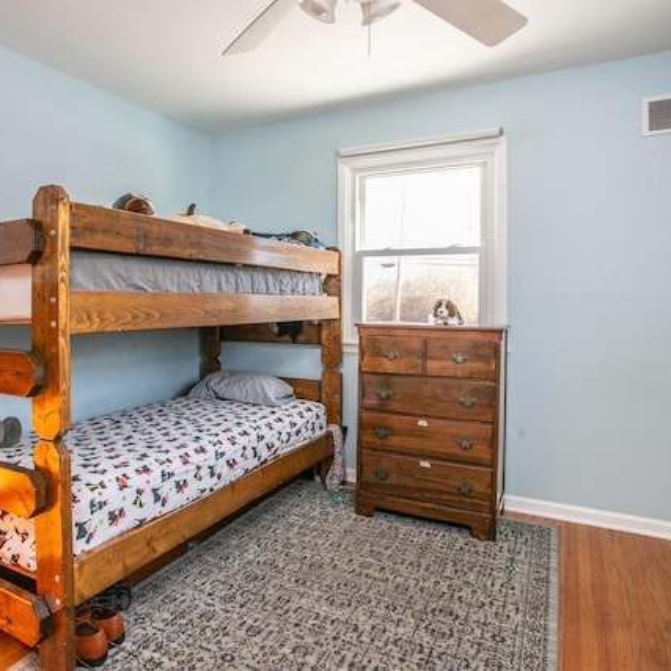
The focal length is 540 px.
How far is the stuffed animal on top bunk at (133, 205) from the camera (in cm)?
196.8
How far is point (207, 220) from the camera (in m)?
2.201
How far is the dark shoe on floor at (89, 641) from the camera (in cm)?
165.9
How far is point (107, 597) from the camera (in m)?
1.972
